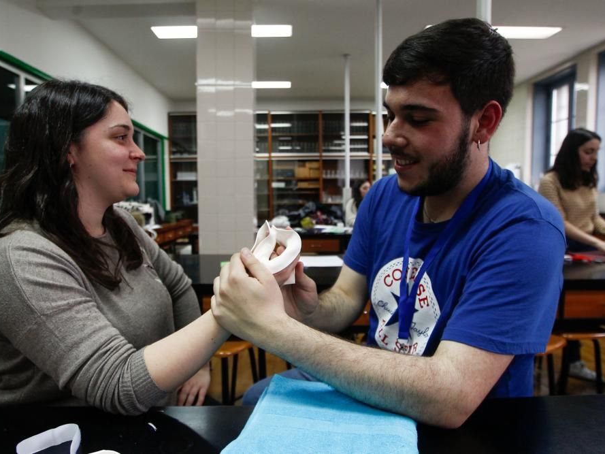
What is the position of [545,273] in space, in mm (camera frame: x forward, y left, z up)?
(820, -480, -93)

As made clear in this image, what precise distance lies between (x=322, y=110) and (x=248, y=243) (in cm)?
505

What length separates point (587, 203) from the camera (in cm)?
293

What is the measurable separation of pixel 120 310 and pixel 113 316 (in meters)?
0.03

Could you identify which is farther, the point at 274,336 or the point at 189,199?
the point at 189,199

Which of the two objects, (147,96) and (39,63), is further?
(147,96)

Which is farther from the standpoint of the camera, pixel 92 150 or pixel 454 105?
pixel 92 150

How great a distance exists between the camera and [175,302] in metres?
1.50

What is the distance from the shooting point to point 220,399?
2467 millimetres

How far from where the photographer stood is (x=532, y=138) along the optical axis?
7.23m

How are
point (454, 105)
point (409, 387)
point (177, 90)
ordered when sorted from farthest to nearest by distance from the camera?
point (177, 90), point (454, 105), point (409, 387)

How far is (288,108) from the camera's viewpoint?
8456 millimetres

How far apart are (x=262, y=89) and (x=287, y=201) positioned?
7.51 feet

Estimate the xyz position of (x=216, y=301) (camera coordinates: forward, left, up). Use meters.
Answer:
(0.81, 0.17, -0.15)

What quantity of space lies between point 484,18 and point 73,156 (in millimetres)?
1951

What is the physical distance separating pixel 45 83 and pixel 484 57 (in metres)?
1.08

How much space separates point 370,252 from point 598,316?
1436mm

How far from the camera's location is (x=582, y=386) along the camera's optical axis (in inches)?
109

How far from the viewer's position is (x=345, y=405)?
70 centimetres

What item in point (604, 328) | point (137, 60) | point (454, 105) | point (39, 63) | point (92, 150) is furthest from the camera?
point (137, 60)

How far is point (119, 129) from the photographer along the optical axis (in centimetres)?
114

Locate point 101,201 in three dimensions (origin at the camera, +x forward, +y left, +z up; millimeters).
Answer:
(1161, 584, 75)

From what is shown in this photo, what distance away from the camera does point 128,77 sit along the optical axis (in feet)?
20.5
